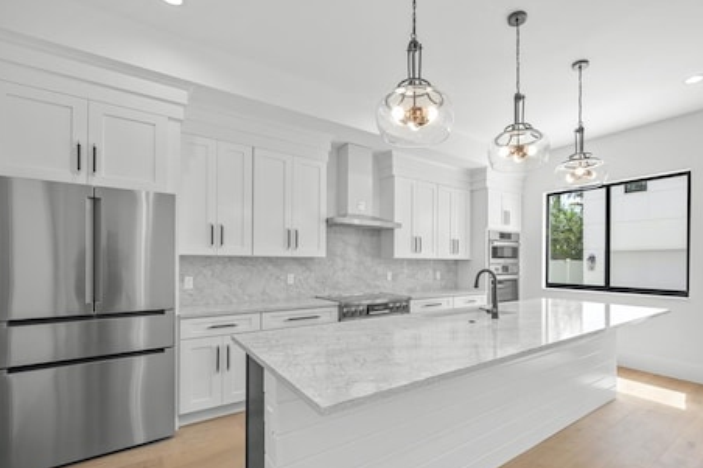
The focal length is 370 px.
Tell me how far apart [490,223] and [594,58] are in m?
2.45

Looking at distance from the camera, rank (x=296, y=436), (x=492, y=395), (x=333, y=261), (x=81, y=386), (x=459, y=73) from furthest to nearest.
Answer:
(x=333, y=261), (x=459, y=73), (x=81, y=386), (x=492, y=395), (x=296, y=436)

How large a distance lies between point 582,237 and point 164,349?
16.2 ft

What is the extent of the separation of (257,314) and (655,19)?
11.9ft

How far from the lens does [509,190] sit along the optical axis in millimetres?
5125

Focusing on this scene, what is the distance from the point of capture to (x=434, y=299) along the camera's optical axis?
4.28m

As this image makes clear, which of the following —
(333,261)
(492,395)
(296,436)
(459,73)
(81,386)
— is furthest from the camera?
(333,261)

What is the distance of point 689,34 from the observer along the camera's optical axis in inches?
95.7

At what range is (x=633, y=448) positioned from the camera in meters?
2.20

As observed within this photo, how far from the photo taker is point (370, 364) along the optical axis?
4.55 ft

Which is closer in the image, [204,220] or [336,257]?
[204,220]

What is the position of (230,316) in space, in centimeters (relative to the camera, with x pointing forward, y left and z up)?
(317, 95, -69)

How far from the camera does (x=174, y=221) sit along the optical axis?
9.68 feet

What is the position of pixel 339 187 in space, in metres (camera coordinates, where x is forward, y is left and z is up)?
(4.37, 0.09, 0.51)

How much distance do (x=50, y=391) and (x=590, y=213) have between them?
18.5ft

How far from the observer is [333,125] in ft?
12.2

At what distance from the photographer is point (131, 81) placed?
2.95m

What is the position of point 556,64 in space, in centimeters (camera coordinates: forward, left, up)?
(293, -168, 137)

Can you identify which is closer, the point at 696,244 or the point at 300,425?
the point at 300,425

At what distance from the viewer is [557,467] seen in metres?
2.07

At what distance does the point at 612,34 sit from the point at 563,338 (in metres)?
2.24

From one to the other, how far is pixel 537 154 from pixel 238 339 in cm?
206

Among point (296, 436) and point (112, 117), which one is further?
point (112, 117)
